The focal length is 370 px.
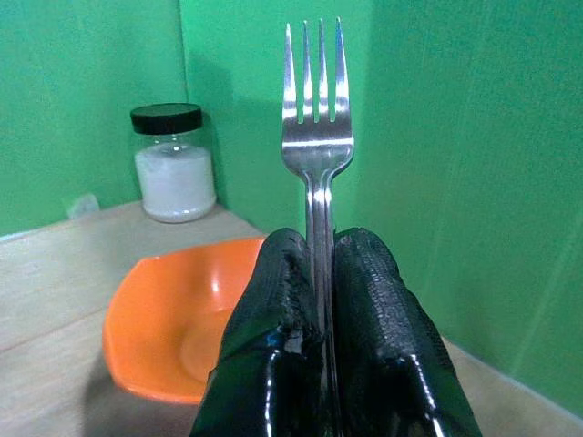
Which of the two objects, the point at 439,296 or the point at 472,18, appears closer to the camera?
the point at 472,18

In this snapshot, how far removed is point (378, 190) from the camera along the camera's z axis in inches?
12.64

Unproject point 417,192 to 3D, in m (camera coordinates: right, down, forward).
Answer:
(0.100, -0.017, 0.292)

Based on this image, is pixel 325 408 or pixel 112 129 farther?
pixel 112 129

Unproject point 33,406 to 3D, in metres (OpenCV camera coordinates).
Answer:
(-0.192, 0.143, 0.274)

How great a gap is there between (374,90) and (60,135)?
433mm

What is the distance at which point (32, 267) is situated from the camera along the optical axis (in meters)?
0.436

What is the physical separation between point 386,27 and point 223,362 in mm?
280

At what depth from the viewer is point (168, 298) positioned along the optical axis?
327 mm

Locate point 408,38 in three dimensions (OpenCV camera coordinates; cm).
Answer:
(8.4, -12.6, 26.2)

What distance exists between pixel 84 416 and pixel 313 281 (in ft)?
0.895

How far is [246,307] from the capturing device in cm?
6.8

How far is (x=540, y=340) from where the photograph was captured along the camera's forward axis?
252mm

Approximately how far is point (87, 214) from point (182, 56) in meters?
0.272

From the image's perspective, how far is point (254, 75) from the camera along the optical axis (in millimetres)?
417

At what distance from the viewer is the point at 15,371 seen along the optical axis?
302 millimetres

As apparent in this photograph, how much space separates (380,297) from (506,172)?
0.215 metres

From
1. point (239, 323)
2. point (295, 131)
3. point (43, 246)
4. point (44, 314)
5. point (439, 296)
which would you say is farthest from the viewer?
point (43, 246)

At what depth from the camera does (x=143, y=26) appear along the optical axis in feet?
1.676

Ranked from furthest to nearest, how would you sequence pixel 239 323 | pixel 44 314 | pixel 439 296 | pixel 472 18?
pixel 44 314 → pixel 439 296 → pixel 472 18 → pixel 239 323

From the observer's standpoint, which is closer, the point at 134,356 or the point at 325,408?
the point at 325,408

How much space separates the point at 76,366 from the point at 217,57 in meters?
0.373

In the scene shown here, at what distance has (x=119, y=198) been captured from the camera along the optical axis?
0.562m
